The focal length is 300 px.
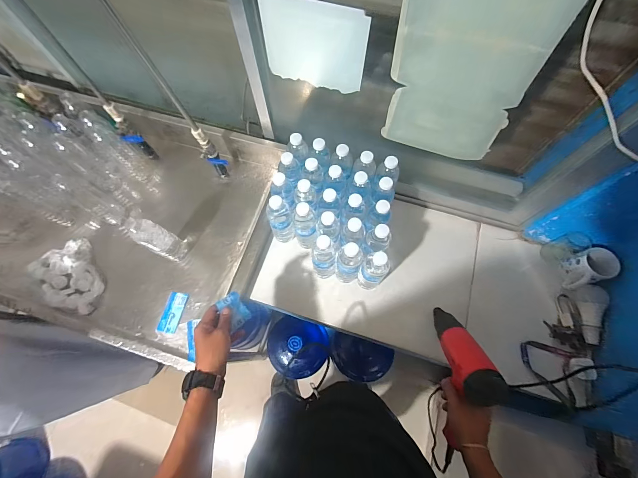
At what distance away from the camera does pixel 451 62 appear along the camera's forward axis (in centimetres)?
51.5

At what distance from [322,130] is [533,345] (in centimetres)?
78.7

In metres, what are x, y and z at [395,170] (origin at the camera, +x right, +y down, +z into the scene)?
(0.193, -0.175, 0.751)

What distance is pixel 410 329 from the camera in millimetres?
772

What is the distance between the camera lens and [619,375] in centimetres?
71.6

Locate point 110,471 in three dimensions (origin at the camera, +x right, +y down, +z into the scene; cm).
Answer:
(-99.0, 110.5, 141.0)

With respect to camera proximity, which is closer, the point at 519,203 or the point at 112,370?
the point at 519,203

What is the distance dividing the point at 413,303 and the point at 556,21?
0.629 m

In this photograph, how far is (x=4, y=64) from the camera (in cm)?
103.1

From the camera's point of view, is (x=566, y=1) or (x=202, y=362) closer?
(x=566, y=1)

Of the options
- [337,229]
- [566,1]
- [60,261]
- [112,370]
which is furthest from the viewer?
[112,370]

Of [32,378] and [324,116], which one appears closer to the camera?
[324,116]

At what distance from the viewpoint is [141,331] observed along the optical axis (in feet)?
2.508

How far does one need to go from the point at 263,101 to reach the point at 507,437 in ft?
6.734

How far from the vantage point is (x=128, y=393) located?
163.1 centimetres

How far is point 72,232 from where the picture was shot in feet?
2.892

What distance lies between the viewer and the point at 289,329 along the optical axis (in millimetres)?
1234

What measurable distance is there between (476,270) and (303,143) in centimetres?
61.5

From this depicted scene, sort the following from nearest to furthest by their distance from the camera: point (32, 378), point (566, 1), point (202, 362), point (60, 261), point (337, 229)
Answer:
1. point (566, 1)
2. point (202, 362)
3. point (337, 229)
4. point (60, 261)
5. point (32, 378)

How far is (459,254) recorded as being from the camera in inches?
34.65

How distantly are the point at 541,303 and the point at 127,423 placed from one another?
2118 millimetres

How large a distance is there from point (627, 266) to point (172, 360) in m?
1.224

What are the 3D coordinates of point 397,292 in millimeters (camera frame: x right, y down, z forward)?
(219, 148, 825)
